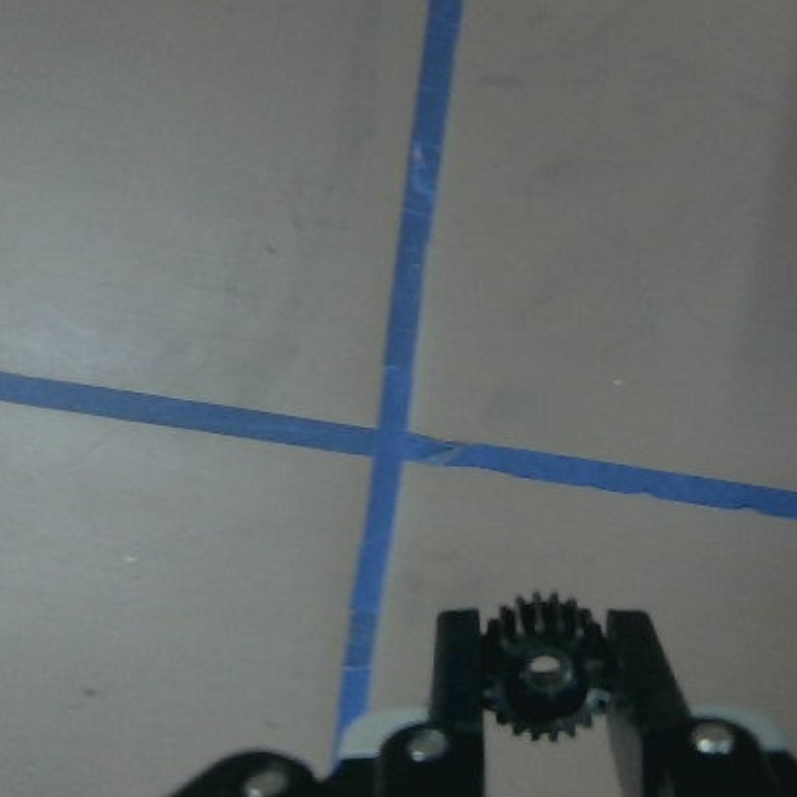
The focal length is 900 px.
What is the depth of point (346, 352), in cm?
29.0
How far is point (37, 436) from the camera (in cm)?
29.6
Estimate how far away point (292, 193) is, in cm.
27.8
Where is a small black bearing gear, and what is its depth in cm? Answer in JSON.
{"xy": [543, 648], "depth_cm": 14.7}
